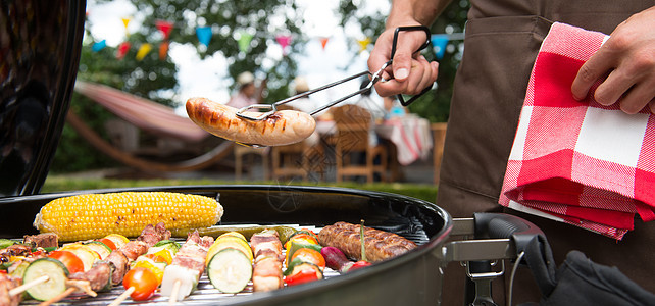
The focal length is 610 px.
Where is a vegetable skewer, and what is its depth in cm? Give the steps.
Position in the image: (186, 267)
Endpoints: (170, 300), (204, 236)
Size in pixels = √((204 − 170)² + (300 − 236)²) = 72 px
True size ≈ 6.8 cm
Depth = focal length × true size ÷ size in pixels = 610 × 6.8 ÷ 72 = 57.6 cm
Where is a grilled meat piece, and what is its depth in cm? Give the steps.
Position in the image: (371, 242)
Endpoints: (318, 235), (414, 247)
Size in pixels = √((414 − 318)² + (247 − 235)²) = 97 px
True size ≈ 10.6 cm
Depth = focal length × true size ÷ size in pixels = 610 × 10.6 ÷ 97 = 66.7 cm
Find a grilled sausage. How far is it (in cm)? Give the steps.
Position in the image: (249, 129)
Endpoints: (187, 112), (311, 133)
Size in pixels = √((311 − 187)² + (133 − 112)²) = 126 px
True size ≈ 12.9 cm
Depth = focal length × true size ÷ size in pixels = 610 × 12.9 ÷ 126 = 62.5 cm
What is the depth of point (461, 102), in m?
0.784
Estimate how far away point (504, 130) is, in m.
0.722
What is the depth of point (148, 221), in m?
0.758
